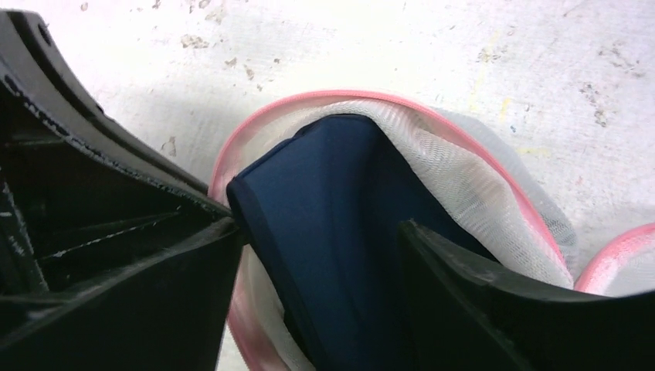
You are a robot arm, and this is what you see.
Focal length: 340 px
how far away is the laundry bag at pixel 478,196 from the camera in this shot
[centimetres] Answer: It's about 13 centimetres away.
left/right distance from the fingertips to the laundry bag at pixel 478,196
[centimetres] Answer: Something like 6 centimetres to the right.
